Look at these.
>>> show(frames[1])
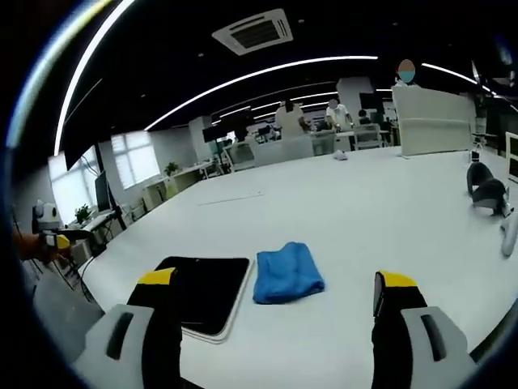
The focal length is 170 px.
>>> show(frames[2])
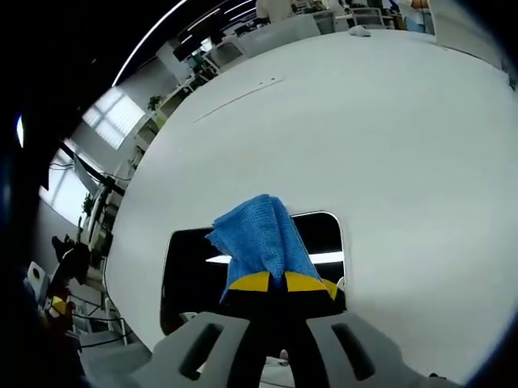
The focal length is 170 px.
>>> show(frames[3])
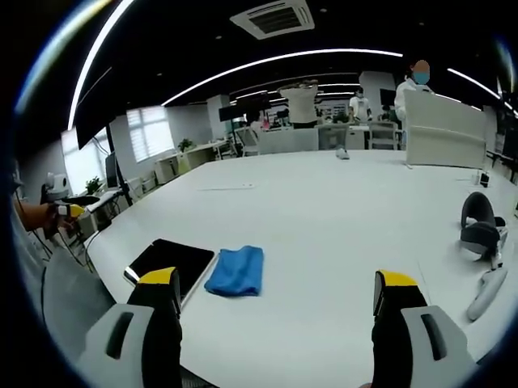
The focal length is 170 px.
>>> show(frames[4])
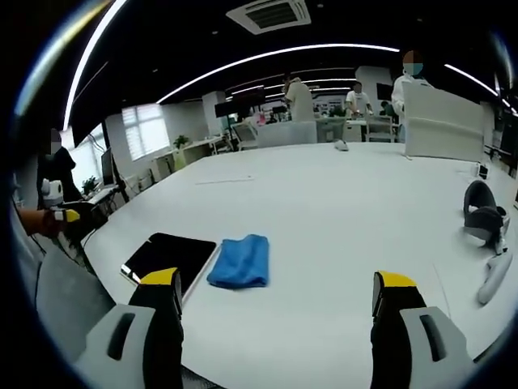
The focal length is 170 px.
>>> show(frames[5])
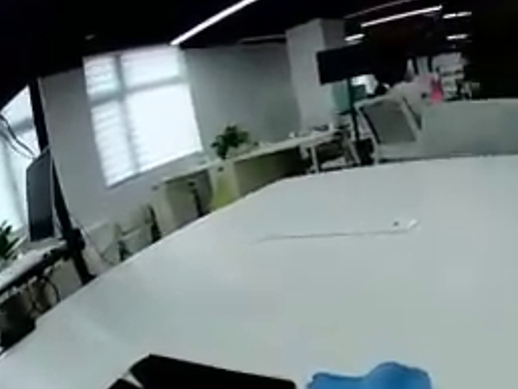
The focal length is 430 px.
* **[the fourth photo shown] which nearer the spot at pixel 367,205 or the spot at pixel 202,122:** the spot at pixel 367,205
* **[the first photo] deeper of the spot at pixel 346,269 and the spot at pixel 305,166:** the spot at pixel 305,166
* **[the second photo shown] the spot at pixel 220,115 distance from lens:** 14.4 inches
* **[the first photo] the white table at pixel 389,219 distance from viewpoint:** 11.7 inches
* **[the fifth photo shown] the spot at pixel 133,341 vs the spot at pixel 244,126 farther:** the spot at pixel 244,126
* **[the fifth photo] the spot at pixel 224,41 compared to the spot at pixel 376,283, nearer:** the spot at pixel 376,283
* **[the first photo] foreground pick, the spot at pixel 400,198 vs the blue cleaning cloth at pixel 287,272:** the blue cleaning cloth at pixel 287,272
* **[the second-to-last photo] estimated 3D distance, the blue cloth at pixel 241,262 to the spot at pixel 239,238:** 3.7 inches
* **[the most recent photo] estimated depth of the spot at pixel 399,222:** 24.8 inches
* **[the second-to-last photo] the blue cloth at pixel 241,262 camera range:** 9.8 inches
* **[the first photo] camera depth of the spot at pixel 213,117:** 225.7 inches
